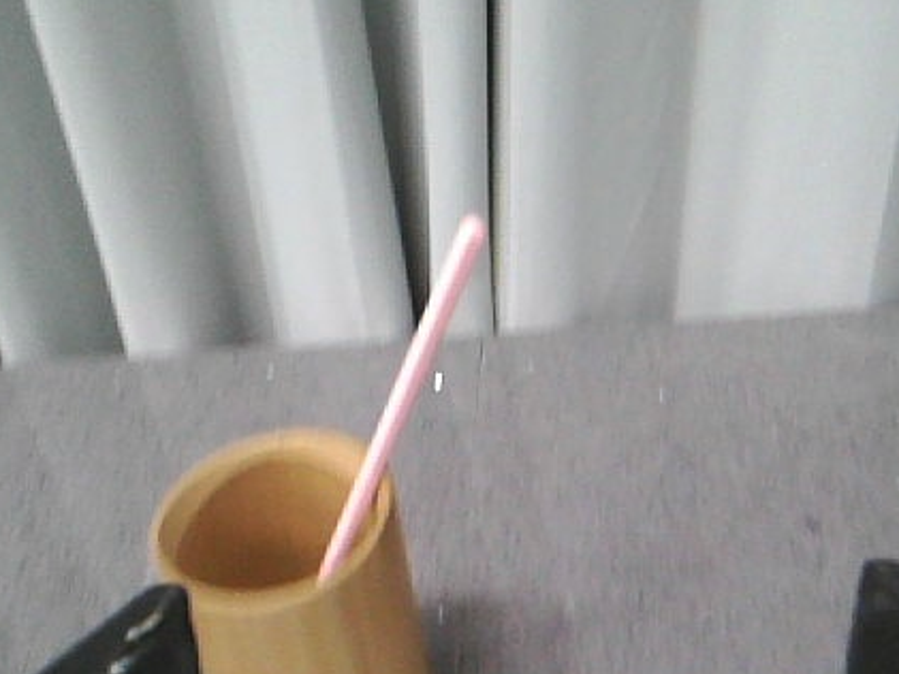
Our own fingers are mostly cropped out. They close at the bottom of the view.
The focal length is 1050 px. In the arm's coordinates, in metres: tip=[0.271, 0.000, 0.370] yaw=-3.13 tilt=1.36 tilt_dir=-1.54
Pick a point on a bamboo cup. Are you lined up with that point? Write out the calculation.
Bamboo cup: at (293, 647)
Going straight down, the gripper lands: below the image
Gap right in the image ≈ -0.089 m
Gap up in the image ≈ 0.138 m
Image right, in the arm's axes = (cos(yaw), sin(yaw)) = (cos(-3.13), sin(-3.13)) = (-1.000, -0.012)
Image up, in the arm's axes = (-sin(yaw), cos(yaw)) = (0.012, -1.000)
Move = gap right · image right + gap up · image up = -0.089 · (-1.000, -0.012) + 0.138 · (0.012, -1.000) = (0.091, -0.137) m
New position = tip + move = (0.271, 0.000) + (0.091, -0.137) = (0.362, -0.137) m
Length of the move = √(0.091² + (-0.137)²) = 0.164 m
Lined up (within 0.02 m)? 0.164 ≥ 0.02, so no
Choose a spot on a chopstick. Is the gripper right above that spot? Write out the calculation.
Chopstick: at (400, 404)
Going straight down, the gripper lands: below the image
Gap right in the image ≈ -0.055 m
Gap up in the image ≈ 0.198 m
Image right, in the arm's axes = (cos(yaw), sin(yaw)) = (cos(-3.13), sin(-3.13)) = (-1.000, -0.012)
Image up, in the arm's axes = (-sin(yaw), cos(yaw)) = (0.012, -1.000)
Move = gap right · image right + gap up · image up = -0.055 · (-1.000, -0.012) + 0.198 · (0.012, -1.000) = (0.057, -0.197) m
New position = tip + move = (0.271, 0.000) + (0.057, -0.197) = (0.328, -0.197) m
Length of the move = √(0.057² + (-0.197)²) = 0.205 m
Lined up (within 0.02 m)? 0.205 ≥ 0.02, so no
